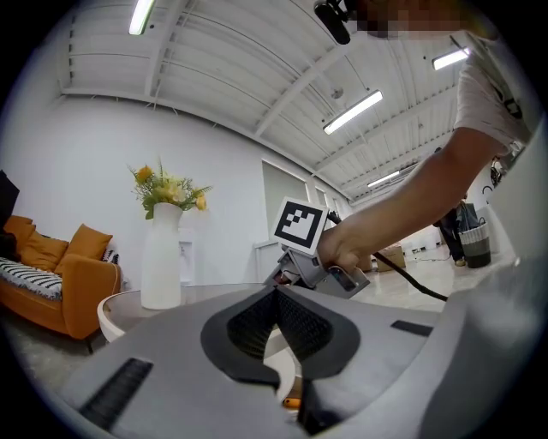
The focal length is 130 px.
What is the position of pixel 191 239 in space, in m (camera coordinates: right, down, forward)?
(-0.662, 0.159, 0.923)

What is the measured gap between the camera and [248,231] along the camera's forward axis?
5.464 ft

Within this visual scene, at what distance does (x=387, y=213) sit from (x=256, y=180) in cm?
208.4

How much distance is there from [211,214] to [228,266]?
61.4 centimetres

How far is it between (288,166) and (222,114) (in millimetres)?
1816

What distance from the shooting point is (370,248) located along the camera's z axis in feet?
0.50

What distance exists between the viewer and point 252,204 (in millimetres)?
1850

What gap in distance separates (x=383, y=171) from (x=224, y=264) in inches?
193.21

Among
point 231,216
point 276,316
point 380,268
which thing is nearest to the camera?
point 276,316

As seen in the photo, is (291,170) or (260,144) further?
(291,170)

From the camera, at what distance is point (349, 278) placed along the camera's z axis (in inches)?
6.20

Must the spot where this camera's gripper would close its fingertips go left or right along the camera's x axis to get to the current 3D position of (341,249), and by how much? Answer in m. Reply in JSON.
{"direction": "right", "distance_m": 0.085}

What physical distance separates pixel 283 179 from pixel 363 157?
2536mm

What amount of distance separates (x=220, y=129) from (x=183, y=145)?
2.729 ft

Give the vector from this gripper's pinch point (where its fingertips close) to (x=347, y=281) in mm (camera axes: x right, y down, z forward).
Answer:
(94, 34, 48)

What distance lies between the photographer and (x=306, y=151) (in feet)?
9.40

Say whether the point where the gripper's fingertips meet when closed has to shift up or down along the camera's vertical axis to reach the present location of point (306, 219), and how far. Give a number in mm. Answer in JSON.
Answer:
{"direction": "up", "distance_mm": 54}

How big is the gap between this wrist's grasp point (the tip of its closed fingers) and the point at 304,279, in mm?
53

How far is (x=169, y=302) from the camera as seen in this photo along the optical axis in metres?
0.20

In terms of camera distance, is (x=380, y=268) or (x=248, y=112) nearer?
(x=248, y=112)

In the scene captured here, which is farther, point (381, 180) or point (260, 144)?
point (381, 180)

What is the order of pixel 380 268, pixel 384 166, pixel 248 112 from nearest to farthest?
pixel 248 112 < pixel 380 268 < pixel 384 166

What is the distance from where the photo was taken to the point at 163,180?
0.856ft

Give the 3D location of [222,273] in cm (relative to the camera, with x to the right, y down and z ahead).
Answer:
(-55.8, 58.0, 126.9)

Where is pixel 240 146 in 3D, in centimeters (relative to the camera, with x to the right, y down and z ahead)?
(-61.0, -131.0, 208.4)

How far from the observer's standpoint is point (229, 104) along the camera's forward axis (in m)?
1.65

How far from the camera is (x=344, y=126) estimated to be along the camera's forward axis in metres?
2.21
